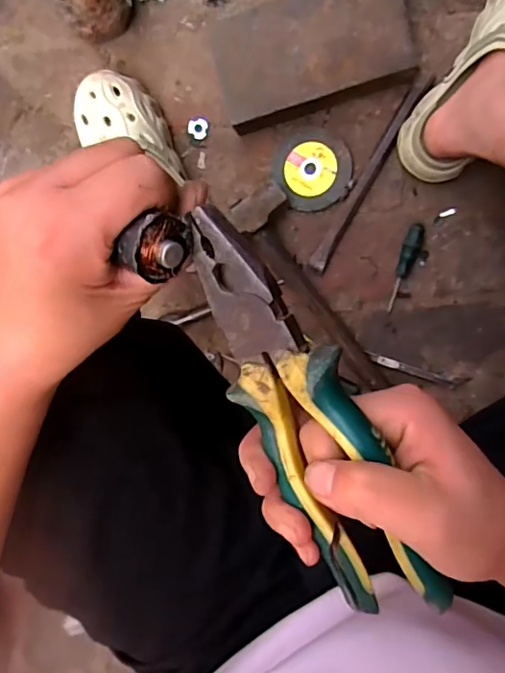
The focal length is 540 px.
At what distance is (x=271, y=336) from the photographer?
22.0cm

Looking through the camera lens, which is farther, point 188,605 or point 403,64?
point 403,64

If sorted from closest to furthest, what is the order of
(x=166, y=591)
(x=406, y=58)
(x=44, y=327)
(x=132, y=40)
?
(x=44, y=327) < (x=166, y=591) < (x=406, y=58) < (x=132, y=40)

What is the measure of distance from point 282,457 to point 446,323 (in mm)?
537

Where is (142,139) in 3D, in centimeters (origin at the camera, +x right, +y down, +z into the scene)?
(-13.1, -23.5, 64.1)

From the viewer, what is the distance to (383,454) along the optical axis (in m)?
0.221

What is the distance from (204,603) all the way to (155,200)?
295 millimetres

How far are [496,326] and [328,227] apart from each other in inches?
10.02

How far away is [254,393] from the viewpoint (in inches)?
8.91

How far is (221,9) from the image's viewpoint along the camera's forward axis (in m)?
0.673

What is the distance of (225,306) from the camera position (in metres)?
0.223

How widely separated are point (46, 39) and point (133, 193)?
2.156 feet

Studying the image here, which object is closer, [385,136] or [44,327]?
[44,327]

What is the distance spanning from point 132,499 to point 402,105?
1.827 feet

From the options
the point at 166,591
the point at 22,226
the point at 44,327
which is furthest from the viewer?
the point at 166,591

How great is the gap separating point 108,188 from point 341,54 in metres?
0.510

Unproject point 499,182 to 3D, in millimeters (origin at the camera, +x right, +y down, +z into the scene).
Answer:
(310, -193, 676)

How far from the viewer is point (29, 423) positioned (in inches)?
10.24

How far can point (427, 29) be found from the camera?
25.60 inches

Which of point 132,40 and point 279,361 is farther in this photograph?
point 132,40

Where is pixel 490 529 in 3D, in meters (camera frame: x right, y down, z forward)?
(0.095, 0.077, 0.215)

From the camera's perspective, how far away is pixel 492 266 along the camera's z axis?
68.3cm

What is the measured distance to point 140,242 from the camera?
0.204 meters
